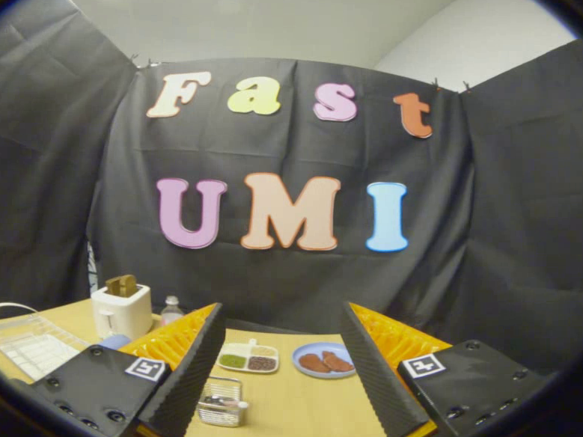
### I want to know how far point 260,311 is from point 339,80.
1) 121.6 centimeters
2) 56.6 centimeters
3) 26.3 centimeters
1) 121.6 centimeters

### What is the Euclidean distance between point 432,298 and point 444,119?
1) 89.7 centimeters
2) 165.8 centimeters
1) 89.7 centimeters

### how much deeper in the frame is point 150,152 than point 432,298
1) 72.8 centimeters
2) 15.5 centimeters
3) 33.5 centimeters
4) 7.1 centimeters
2) 15.5 centimeters

